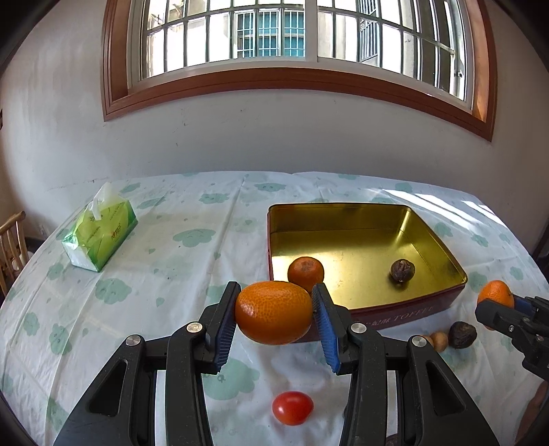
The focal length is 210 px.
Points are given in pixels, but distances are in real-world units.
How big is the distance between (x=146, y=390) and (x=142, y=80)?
962 millimetres

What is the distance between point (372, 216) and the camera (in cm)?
31.5

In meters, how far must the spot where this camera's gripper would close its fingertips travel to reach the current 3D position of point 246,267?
0.14

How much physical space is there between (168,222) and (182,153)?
391 mm

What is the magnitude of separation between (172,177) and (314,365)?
0.54m

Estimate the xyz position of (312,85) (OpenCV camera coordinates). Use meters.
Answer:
(0.103, -0.412, 0.480)

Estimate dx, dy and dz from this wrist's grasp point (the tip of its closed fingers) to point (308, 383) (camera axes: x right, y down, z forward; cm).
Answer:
(2.9, 9.8, 1.9)

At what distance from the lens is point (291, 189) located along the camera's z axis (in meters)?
0.44

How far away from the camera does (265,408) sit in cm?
13.1

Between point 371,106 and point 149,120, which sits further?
point 149,120

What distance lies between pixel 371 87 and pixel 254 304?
0.65 m

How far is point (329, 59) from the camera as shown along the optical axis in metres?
0.50

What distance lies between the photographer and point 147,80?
550 mm

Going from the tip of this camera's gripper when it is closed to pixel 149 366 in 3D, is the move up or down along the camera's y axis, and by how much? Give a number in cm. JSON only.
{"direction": "down", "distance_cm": 2.0}

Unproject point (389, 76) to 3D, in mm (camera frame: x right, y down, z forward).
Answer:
(391, -536, 496)

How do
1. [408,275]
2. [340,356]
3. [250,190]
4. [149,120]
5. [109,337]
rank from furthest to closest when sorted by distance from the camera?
[149,120], [250,190], [408,275], [109,337], [340,356]

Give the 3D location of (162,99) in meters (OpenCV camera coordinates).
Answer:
(-0.363, -0.428, 0.506)

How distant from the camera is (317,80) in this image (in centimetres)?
46.9

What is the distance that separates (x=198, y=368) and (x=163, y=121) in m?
0.73

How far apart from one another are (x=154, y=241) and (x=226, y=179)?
0.24 m

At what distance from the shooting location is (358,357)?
0.213 ft

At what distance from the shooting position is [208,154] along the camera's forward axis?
62.7 cm

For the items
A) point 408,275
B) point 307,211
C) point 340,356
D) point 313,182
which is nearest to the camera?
point 340,356

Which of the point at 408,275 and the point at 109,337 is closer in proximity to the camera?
the point at 109,337

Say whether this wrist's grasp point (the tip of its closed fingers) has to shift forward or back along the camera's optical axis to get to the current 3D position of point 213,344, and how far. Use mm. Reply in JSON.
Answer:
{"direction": "back", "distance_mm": 59}

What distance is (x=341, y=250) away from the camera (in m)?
0.29

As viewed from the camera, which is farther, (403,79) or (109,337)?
(403,79)
